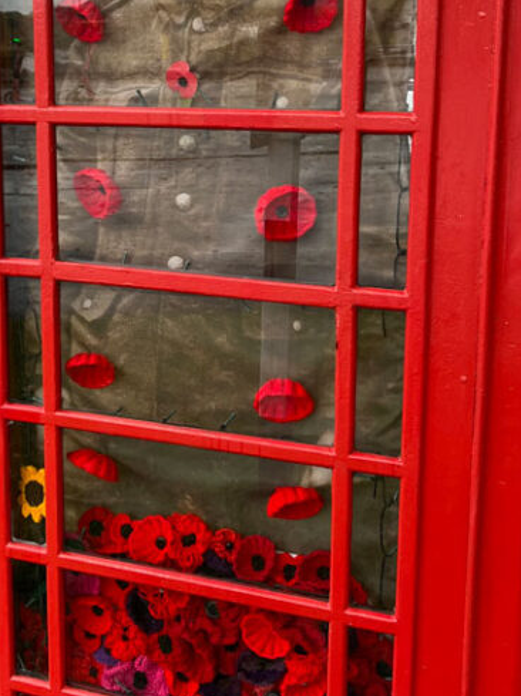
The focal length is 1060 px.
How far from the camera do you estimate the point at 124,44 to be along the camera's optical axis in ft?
5.72

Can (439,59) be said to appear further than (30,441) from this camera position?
No

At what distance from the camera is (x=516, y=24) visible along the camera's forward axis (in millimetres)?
1501

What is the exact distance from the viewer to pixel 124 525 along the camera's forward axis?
1999 mm

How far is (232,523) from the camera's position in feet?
6.36

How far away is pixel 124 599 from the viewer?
6.72ft

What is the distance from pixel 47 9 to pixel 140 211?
0.38 m

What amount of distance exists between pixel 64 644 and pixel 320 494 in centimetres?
60

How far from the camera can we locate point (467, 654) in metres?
1.78

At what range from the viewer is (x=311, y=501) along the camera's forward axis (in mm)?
1870

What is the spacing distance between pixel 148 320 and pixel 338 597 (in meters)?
0.56

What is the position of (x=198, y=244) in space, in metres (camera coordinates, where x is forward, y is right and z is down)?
(1.79, -0.11, -0.18)

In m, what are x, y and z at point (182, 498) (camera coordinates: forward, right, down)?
(1.96, -0.14, 0.27)

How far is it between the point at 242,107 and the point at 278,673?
3.31 feet

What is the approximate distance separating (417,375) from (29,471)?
782mm

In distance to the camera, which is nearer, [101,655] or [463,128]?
[463,128]

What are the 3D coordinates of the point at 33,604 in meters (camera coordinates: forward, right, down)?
(2.08, -0.44, 0.49)

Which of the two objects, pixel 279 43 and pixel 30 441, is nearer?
pixel 279 43

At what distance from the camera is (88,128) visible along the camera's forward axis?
70.4 inches

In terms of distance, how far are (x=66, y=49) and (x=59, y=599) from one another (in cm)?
102

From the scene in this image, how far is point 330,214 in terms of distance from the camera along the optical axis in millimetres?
1678
